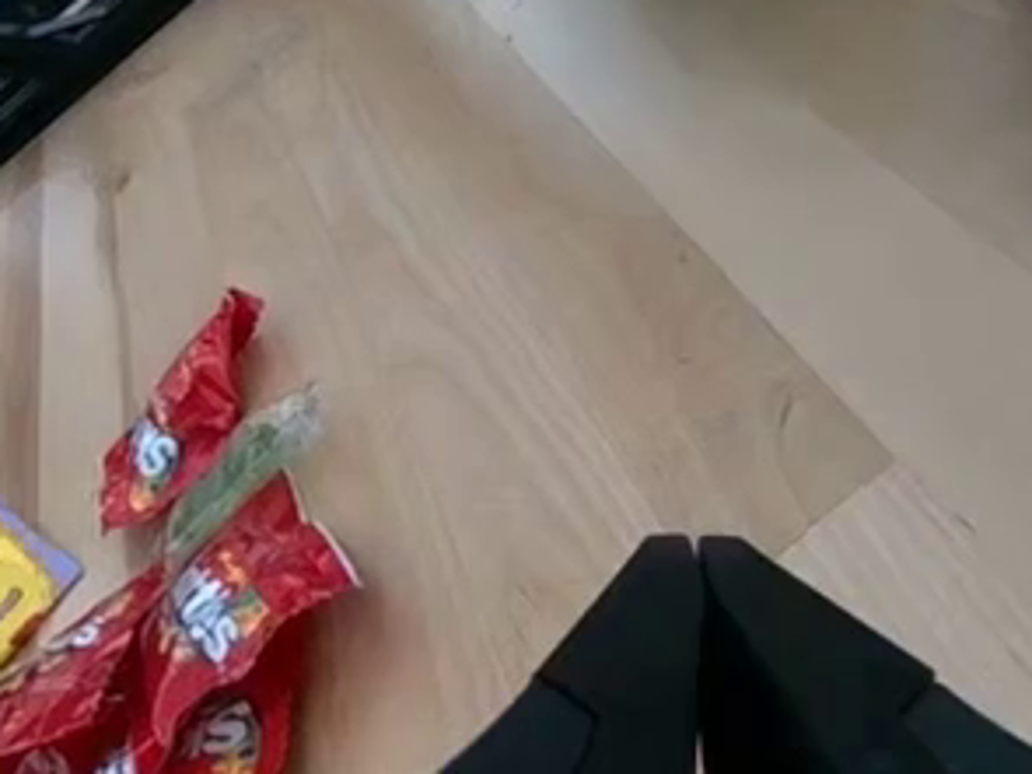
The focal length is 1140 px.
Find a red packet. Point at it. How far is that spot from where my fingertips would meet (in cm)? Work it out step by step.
Where the fingertips would meet: at (702, 571), depth ≈ 10.9 cm
Red packet: at (159, 453), depth ≈ 36.0 cm
Ahead = object depth − fingertip depth = 36.0 − 10.9 = 25.1 cm
Right of the fingertips ≈ -14.9 cm
Down from the fingertips ≈ 0.5 cm
Distance = √(ahead² + right² + down²) = √(25.1² + (-14.9)² + 0.5²) = 29.2 cm
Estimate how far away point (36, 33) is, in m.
0.679
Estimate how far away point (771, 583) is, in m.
0.093
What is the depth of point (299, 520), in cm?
30.6
